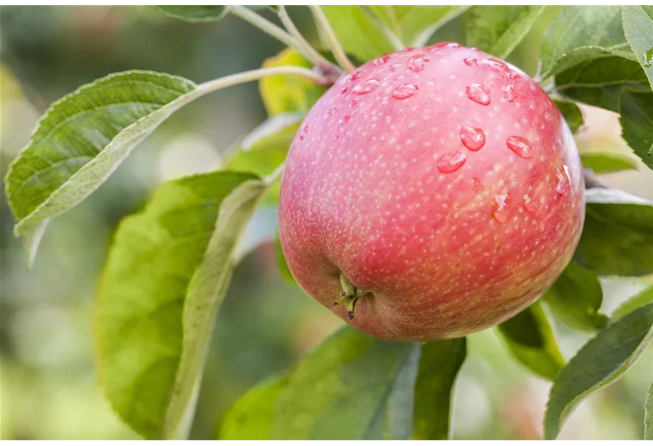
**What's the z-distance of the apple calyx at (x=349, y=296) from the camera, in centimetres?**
23.5 centimetres

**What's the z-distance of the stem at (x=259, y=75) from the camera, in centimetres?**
26.3 centimetres

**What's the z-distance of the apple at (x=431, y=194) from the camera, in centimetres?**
22.1 centimetres

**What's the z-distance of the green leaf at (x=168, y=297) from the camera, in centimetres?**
29.9 centimetres

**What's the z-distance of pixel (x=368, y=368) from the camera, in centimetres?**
30.5 centimetres

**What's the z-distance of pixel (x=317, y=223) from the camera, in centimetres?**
22.9 centimetres

